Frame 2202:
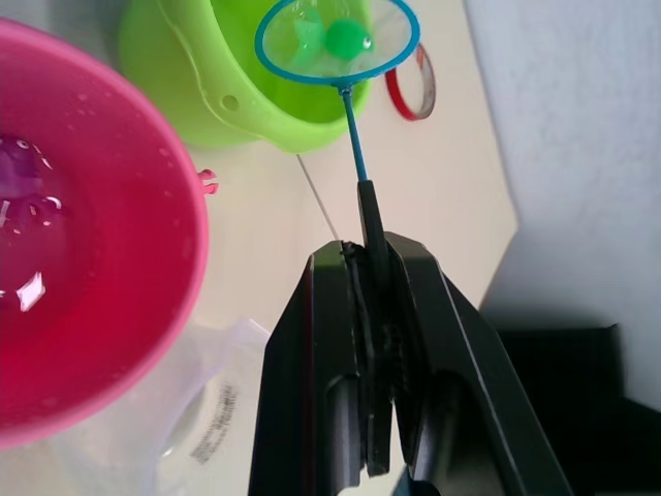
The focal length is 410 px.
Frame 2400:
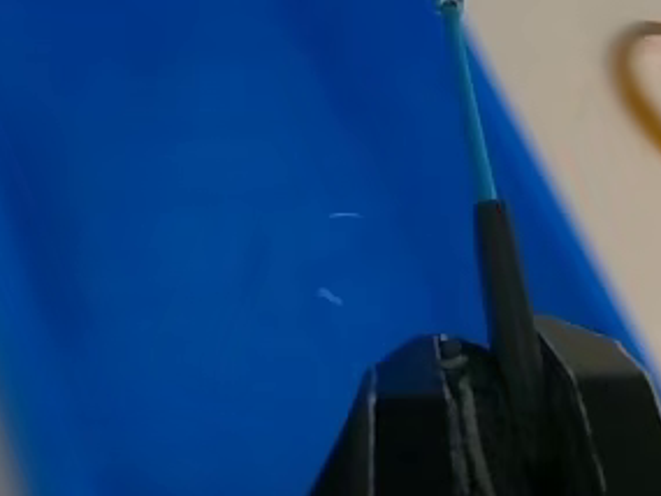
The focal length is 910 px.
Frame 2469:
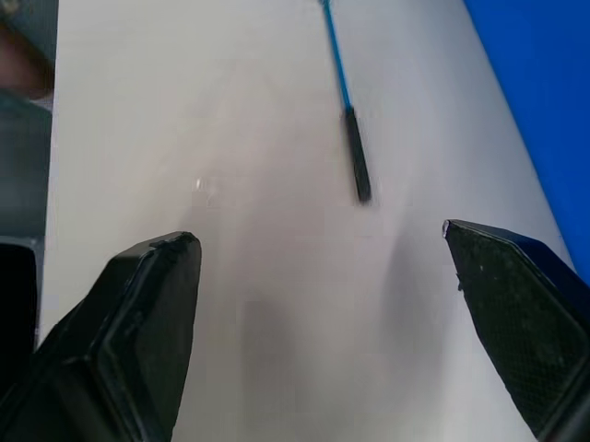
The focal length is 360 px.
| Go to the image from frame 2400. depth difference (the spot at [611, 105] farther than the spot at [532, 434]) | 37.2 cm |
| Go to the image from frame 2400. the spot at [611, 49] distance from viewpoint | 46.6 cm |
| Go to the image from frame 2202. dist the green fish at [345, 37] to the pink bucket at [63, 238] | 14.9 cm |
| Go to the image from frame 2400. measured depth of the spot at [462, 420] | 7.1 cm |
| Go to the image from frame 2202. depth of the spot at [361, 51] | 17.1 cm |
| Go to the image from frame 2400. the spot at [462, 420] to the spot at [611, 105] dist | 40.3 cm |
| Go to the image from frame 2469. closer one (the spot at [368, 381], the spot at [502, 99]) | the spot at [368, 381] |
